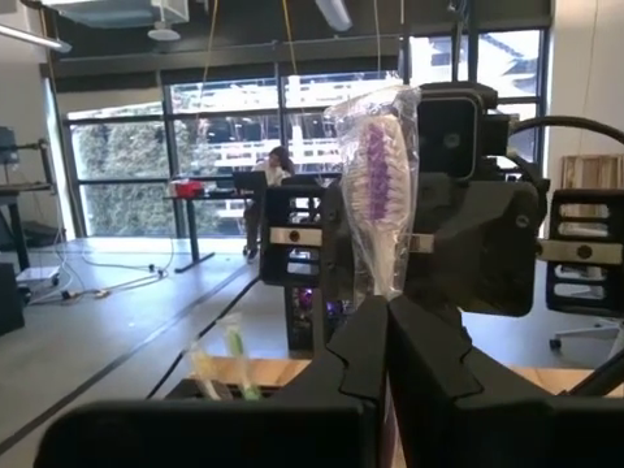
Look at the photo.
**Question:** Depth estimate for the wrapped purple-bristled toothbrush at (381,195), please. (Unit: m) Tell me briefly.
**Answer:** About 0.116m.

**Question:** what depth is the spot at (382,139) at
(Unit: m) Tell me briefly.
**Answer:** The depth is 0.119m.

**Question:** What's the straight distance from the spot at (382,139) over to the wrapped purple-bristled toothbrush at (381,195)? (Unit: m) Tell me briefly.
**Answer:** My estimate is 0.017m.

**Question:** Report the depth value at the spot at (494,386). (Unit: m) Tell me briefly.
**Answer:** It's 0.059m away.

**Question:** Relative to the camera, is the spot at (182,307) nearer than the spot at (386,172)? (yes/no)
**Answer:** no

